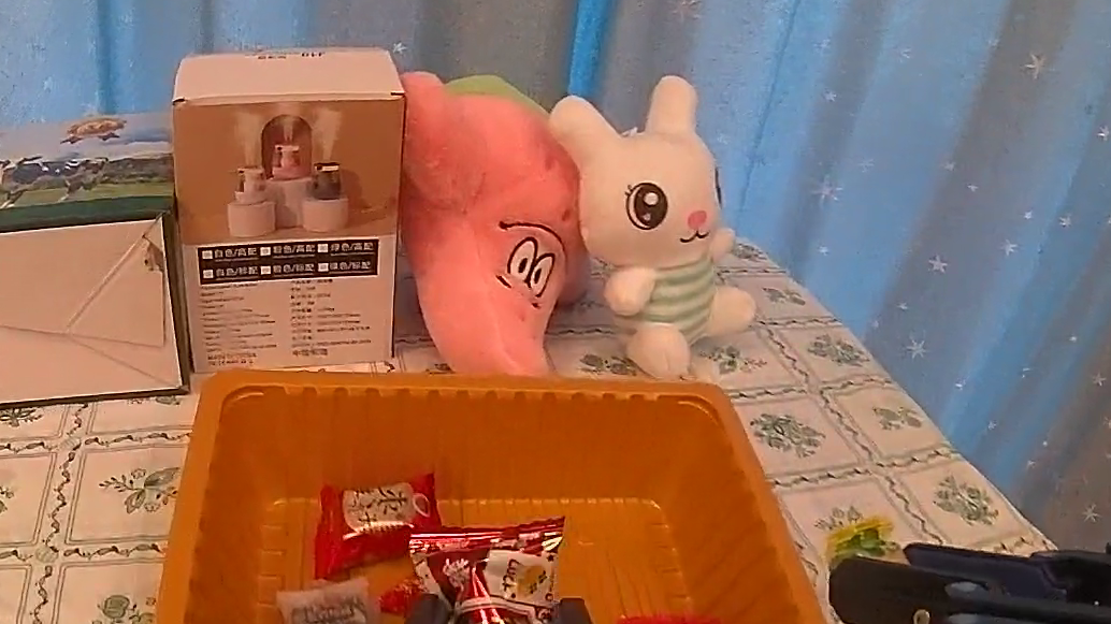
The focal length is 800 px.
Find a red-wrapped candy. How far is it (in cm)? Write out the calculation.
Pixel: (365, 523)
Opposite edges: (316, 534), (439, 519)
Span in pixels = sqrt((439 - 316)^2 + (534 - 519)^2) = 124 px
Real span: about 6.2 cm
Distance from the camera = focal length * real span / span in pixels = 800 * 6.2 / 124 = 40.0 cm
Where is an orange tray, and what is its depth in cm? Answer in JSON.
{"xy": [652, 475], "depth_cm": 43.8}
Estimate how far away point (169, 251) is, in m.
0.423
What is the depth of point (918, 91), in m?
0.700
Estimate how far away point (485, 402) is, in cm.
40.3
